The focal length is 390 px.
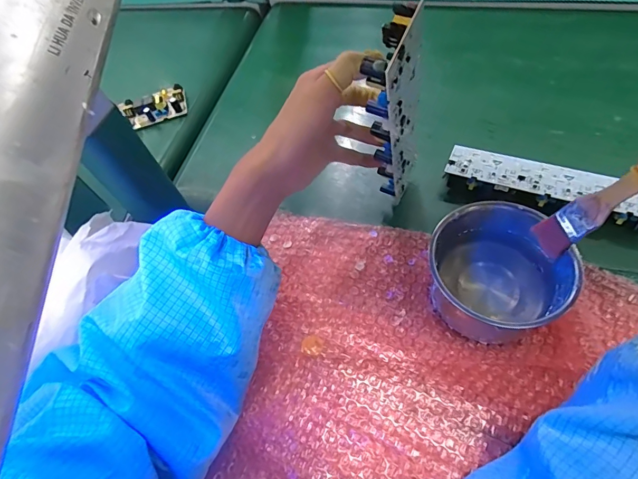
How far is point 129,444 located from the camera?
267 millimetres

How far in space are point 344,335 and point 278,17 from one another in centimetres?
64.8

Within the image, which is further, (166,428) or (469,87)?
(469,87)

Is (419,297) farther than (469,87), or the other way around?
(469,87)

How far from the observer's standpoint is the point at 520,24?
634 millimetres

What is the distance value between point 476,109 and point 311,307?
0.370 metres

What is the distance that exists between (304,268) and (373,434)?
0.172 m

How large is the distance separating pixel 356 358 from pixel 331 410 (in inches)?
2.01

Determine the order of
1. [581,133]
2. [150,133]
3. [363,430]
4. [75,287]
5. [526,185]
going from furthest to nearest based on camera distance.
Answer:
[150,133] > [581,133] > [526,185] > [75,287] > [363,430]

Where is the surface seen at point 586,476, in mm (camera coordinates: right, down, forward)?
(147, 130, 206)

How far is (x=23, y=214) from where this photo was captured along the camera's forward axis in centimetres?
15.4

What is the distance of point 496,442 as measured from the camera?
315mm

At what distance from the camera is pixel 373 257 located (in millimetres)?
417

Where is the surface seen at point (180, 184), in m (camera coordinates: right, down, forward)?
(-0.198, -0.078, 0.574)

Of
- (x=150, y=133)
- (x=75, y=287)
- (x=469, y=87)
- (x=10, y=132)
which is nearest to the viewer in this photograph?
(x=10, y=132)

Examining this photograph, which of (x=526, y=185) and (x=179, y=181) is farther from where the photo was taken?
(x=179, y=181)

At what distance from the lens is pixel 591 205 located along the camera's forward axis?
30.9 cm

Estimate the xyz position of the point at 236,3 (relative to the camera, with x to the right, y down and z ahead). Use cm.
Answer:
(-16.1, -46.4, 79.0)

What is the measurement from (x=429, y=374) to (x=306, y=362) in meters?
0.114

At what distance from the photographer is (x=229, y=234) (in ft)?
1.023

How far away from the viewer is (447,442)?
1.037 ft

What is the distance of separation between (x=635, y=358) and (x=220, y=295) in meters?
0.259

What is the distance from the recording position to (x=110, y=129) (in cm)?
38.4
